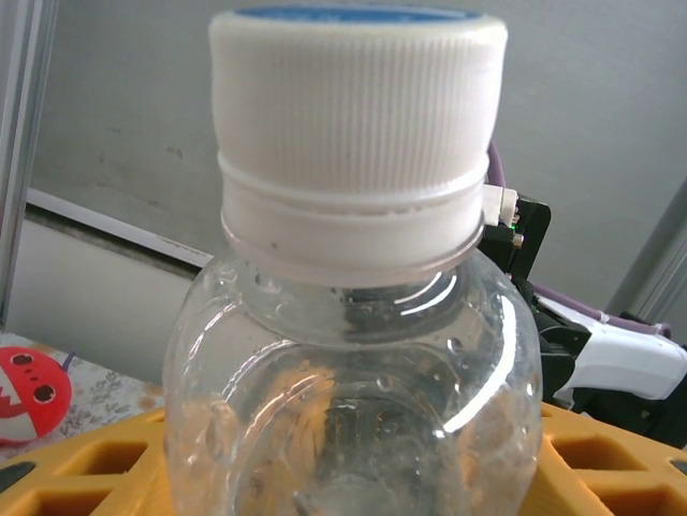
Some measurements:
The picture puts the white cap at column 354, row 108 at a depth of 4.9 centimeters.
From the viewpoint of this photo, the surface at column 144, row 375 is 84.5 centimeters away.
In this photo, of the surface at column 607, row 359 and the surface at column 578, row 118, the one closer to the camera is the surface at column 607, row 359.
